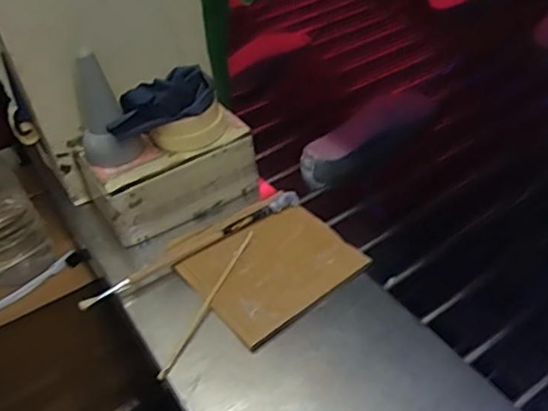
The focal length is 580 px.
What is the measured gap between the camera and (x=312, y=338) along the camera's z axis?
1.924 ft

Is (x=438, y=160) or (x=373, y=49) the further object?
(x=373, y=49)

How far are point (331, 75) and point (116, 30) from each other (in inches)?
20.23

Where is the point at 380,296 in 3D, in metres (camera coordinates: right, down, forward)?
(0.115, 0.097, 0.615)

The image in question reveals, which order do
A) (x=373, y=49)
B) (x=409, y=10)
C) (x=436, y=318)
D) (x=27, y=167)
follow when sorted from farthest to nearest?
1. (x=409, y=10)
2. (x=373, y=49)
3. (x=27, y=167)
4. (x=436, y=318)

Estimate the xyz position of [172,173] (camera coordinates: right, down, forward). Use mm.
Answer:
(-121, -39, 702)

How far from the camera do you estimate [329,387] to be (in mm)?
543

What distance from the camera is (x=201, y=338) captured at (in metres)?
0.603

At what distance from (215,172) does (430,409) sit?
378mm

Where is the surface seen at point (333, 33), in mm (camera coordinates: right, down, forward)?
(132, -376, 1240)

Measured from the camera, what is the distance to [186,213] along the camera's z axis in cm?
74.2

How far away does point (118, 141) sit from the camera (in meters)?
0.686

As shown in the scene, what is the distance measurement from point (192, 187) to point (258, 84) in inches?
17.39

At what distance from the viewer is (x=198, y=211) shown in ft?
2.462

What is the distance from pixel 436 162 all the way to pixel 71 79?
52.3cm

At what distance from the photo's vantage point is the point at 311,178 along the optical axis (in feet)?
2.754

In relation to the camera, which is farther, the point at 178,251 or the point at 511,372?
the point at 178,251

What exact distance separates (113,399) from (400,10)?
40.56 inches

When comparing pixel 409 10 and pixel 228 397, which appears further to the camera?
pixel 409 10

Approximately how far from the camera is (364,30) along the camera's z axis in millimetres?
1268

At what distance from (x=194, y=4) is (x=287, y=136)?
0.298m

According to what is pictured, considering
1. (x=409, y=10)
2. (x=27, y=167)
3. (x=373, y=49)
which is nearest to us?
(x=27, y=167)

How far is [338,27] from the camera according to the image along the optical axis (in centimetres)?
126.5
